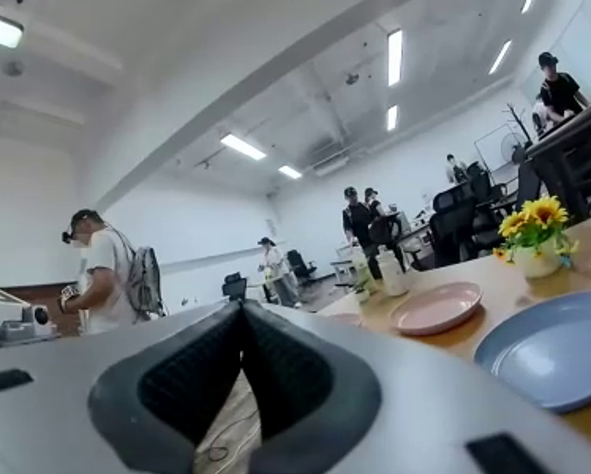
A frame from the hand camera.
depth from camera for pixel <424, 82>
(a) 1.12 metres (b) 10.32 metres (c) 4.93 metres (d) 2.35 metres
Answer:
(c)
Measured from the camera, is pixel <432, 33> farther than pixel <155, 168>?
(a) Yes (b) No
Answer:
(a)
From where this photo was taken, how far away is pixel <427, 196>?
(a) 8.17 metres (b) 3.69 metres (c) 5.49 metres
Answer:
(c)
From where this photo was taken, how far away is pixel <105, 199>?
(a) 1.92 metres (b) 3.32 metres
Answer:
(a)
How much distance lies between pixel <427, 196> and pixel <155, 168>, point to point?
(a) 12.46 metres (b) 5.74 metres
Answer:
(b)
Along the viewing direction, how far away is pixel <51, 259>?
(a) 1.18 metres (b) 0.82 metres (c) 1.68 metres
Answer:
(c)
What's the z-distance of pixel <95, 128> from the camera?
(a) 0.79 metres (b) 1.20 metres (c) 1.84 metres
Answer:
(c)
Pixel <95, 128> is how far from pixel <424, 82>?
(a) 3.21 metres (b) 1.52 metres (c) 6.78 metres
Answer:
(c)
